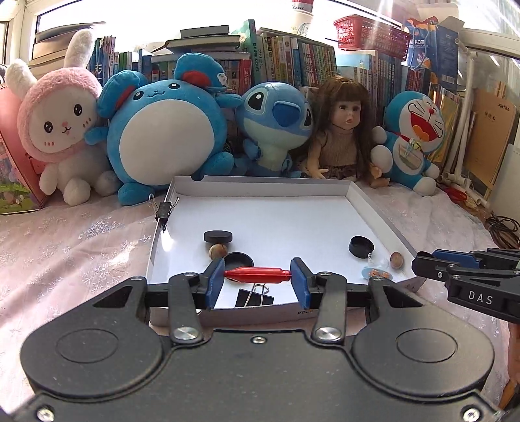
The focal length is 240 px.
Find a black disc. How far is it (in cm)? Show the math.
Position in the image: (214, 236)
Opposite edges: (203, 238), (232, 236)
Span in the image = √((232 − 203)² + (238 − 236)²) = 29 px
Physical span ≈ 3.2 cm
Distance from the camera = focal length × physical span ÷ span in the image = 240 × 3.2 ÷ 29 = 26.5 cm
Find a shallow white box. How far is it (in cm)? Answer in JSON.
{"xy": [279, 220], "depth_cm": 33.5}
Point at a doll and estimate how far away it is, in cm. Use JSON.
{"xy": [342, 138], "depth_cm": 44.6}
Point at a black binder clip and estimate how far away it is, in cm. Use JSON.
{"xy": [163, 210], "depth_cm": 26.8}
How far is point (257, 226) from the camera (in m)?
0.32
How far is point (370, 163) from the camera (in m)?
0.47
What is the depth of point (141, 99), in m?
0.31
